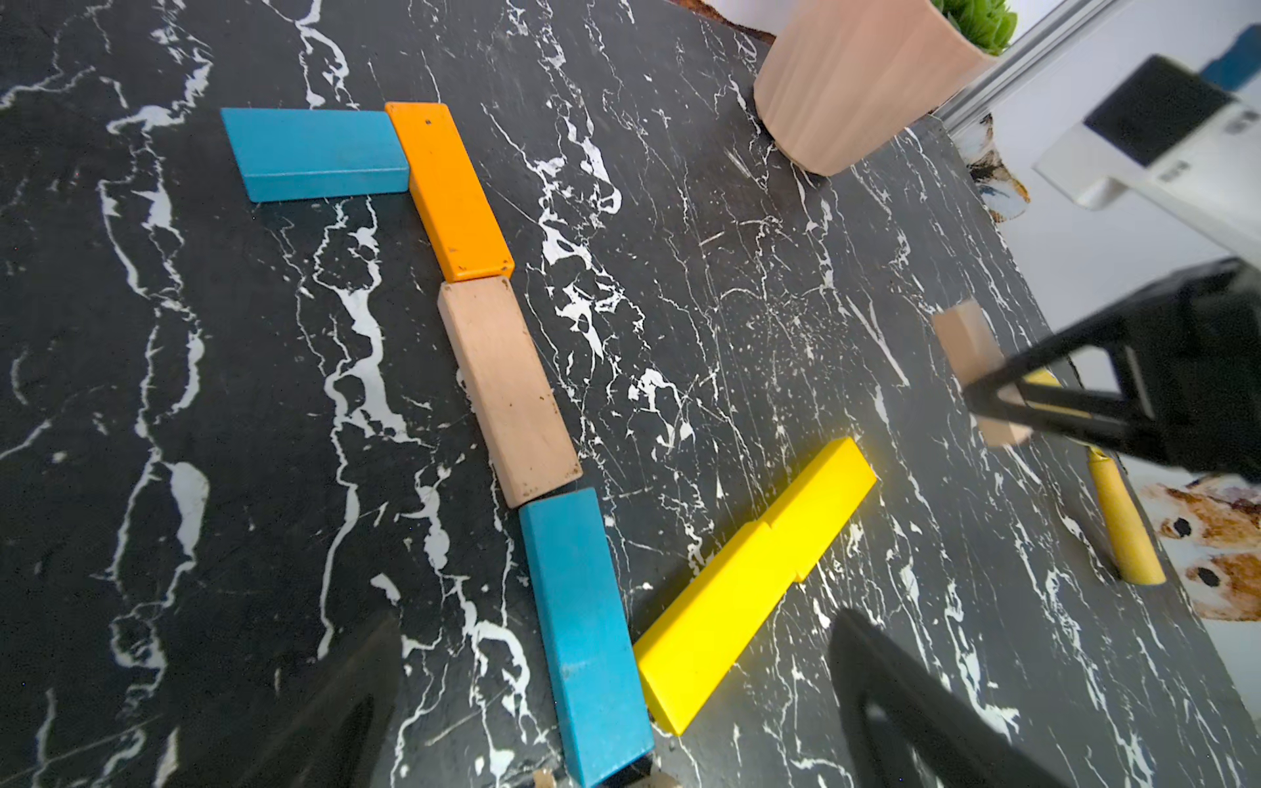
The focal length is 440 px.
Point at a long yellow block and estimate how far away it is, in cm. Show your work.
Location: (693, 641)
Opposite edges: (718, 553), (779, 601)
Apparent size = √((779 − 718)² + (601 − 553)²) = 78 px
Actual size ≈ 3.4 cm
Depth = focal length × actual size / apparent size = 440 × 3.4 / 78 = 19.2 cm
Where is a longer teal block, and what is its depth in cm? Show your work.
Location: (601, 712)
Opposite edges: (545, 645), (627, 630)
Apparent size = √((627 − 545)² + (645 − 630)²) = 83 px
Actual size ≈ 3.1 cm
Depth = focal length × actual size / apparent size = 440 × 3.1 / 83 = 16.4 cm
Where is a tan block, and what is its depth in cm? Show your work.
Location: (536, 463)
Opposite edges: (468, 281), (546, 491)
Apparent size = √((546 − 468)² + (491 − 281)²) = 224 px
Actual size ≈ 8.8 cm
Depth = focal length × actual size / apparent size = 440 × 8.8 / 224 = 17.3 cm
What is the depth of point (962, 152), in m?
0.610
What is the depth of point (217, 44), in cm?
18.7
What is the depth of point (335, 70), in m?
0.209
